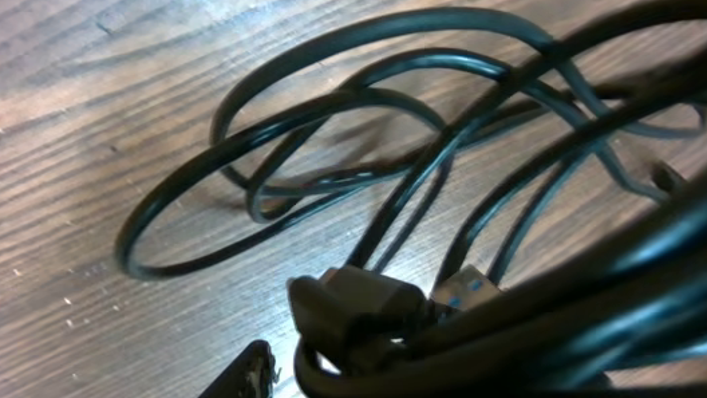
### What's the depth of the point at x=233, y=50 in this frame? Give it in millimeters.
179

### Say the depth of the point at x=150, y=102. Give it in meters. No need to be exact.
0.18

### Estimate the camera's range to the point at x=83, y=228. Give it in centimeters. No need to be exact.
18

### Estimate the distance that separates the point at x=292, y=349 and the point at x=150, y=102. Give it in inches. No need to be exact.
5

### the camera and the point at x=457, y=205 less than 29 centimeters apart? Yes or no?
yes

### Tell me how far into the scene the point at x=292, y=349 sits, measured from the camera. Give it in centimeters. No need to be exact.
22

